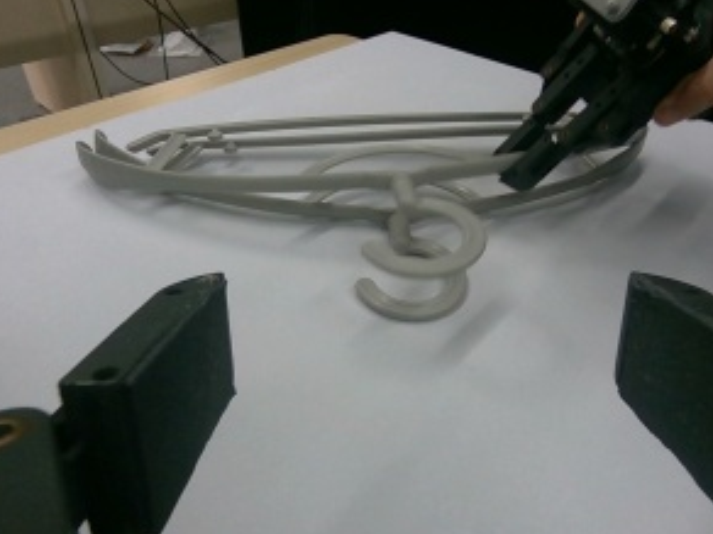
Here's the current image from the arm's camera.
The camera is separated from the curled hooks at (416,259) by 0.30 m.
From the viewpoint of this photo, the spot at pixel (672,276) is 0.31 m away.
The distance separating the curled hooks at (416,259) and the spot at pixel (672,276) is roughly 0.16 m.
